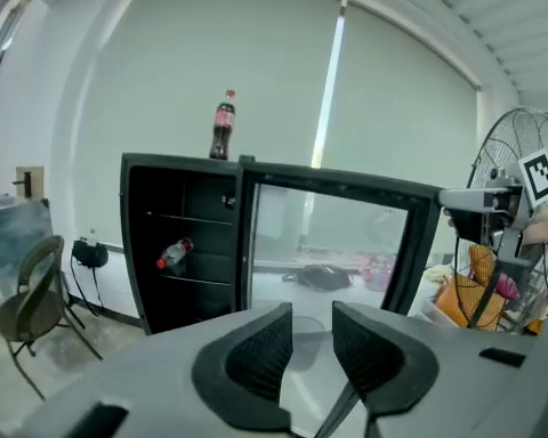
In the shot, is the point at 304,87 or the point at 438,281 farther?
the point at 438,281

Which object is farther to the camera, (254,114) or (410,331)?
(254,114)

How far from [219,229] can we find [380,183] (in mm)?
681

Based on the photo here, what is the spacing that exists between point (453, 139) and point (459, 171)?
314 mm

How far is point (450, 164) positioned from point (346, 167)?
108.6cm

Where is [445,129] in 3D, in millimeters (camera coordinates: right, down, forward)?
(1432, -794, 922)

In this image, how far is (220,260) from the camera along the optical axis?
778 mm

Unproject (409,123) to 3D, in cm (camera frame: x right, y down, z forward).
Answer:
(96.5, -72.0, 92.3)

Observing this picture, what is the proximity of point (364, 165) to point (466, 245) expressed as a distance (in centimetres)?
150.5

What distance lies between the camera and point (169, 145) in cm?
92.8

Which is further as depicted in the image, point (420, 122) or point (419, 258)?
point (420, 122)

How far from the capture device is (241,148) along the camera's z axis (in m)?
0.96

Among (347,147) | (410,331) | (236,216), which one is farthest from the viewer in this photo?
(347,147)

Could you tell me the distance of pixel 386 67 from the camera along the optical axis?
823mm

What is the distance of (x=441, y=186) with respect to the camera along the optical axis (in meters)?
1.04

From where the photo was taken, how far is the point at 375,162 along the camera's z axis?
99.3 centimetres

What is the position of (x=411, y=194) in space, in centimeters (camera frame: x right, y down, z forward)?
(19.8, -3.7, 20.0)

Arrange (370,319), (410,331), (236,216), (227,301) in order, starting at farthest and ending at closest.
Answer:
(227,301)
(236,216)
(370,319)
(410,331)

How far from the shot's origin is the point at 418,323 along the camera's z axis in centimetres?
6.1

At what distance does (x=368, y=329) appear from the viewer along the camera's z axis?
70mm

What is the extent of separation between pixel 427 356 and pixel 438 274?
5.895 ft

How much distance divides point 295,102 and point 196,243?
93.0 cm

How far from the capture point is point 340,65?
0.83m
